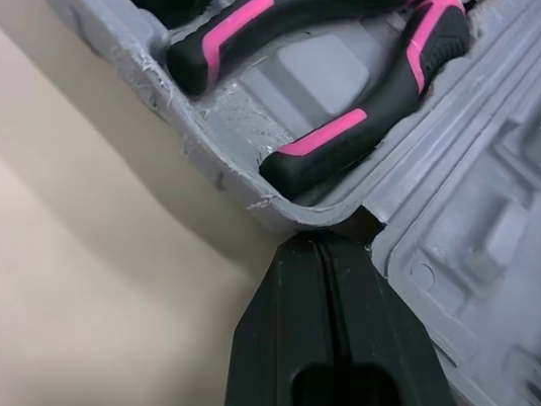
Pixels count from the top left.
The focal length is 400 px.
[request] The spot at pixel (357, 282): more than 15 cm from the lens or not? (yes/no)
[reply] no
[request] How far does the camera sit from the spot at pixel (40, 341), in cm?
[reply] Roughly 8.5 cm from the viewpoint.
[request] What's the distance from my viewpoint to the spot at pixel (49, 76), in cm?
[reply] Its depth is about 10.6 cm.
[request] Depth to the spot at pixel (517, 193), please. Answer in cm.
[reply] Roughly 11.8 cm.
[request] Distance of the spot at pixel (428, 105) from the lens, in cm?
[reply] I'd estimate 10.8 cm.
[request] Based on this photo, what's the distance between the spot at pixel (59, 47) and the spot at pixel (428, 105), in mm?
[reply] That's roughly 102 mm.
